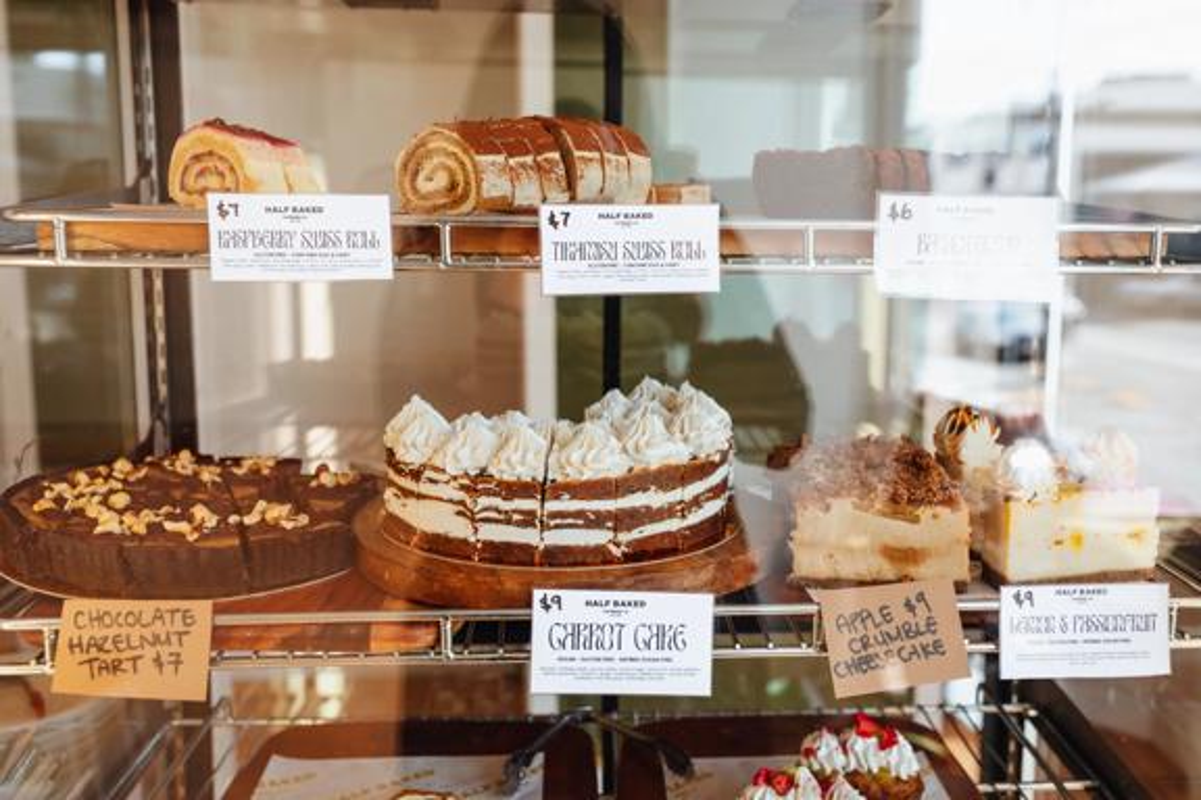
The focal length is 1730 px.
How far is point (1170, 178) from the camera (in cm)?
150.9
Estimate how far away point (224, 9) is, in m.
1.327
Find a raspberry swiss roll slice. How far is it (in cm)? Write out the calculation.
Pixel: (236, 163)
Edge pixels: (172, 161), (311, 167)
Size in pixels = sqrt((311 - 172)**2 + (167 - 161)**2) = 139 px
Physical size ~ 9.2 cm
Distance = focal length * physical size / size in pixels = 1730 * 9.2 / 139 = 114.5 cm
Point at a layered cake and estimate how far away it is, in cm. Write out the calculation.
Pixel: (564, 480)
Edge pixels: (384, 496), (726, 471)
Size in pixels = sqrt((726 - 384)**2 + (496 - 471)**2) = 343 px
Physical size ~ 23.0 cm
Distance = focal length * physical size / size in pixels = 1730 * 23.0 / 343 = 116.0 cm
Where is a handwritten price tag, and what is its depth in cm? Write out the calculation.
Pixel: (134, 648)
Edge pixels: (57, 651), (209, 644)
Size in pixels = sqrt((209 - 57)**2 + (651 - 644)**2) = 152 px
Physical size ~ 9.8 cm
Distance = focal length * physical size / size in pixels = 1730 * 9.8 / 152 = 111.5 cm
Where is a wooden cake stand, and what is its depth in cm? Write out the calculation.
Pixel: (526, 580)
Edge pixels: (359, 567), (755, 576)
Size in pixels = sqrt((755 - 359)**2 + (576 - 567)**2) = 396 px
Physical size ~ 26.2 cm
Distance = focal length * physical size / size in pixels = 1730 * 26.2 / 396 = 114.5 cm
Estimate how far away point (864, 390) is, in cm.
148.9
